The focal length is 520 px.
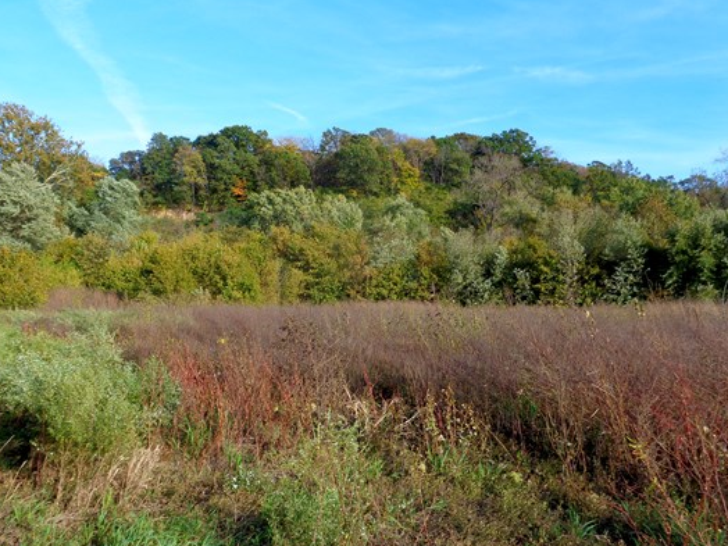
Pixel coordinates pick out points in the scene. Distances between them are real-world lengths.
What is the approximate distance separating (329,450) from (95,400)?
1878 millimetres

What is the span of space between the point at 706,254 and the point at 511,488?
11.6m

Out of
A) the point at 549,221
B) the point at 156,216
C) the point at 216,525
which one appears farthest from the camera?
the point at 156,216

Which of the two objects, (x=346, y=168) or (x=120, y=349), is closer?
(x=120, y=349)

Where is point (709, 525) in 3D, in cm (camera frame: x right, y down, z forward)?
(189, 139, 292)

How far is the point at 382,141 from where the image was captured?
58561 mm

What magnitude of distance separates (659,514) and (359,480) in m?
1.81

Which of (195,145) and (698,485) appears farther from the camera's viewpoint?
(195,145)

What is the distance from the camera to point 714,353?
161 inches

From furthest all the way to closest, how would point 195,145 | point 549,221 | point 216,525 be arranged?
point 195,145, point 549,221, point 216,525

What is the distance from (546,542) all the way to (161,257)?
55.2 ft

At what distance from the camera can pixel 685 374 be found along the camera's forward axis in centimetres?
381

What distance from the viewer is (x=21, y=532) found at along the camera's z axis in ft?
10.2

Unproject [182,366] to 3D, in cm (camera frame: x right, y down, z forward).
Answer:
(-191, 98, 540)

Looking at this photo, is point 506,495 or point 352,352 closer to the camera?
point 506,495

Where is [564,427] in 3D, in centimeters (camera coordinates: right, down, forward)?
(154, 118, 405)

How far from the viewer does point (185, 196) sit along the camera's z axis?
4454 centimetres

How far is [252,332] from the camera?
755 centimetres

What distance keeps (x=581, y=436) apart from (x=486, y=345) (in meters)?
1.63

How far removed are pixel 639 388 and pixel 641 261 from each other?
11.2 meters

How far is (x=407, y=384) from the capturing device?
17.0ft

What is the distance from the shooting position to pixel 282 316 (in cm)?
970

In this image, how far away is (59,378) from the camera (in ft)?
13.2
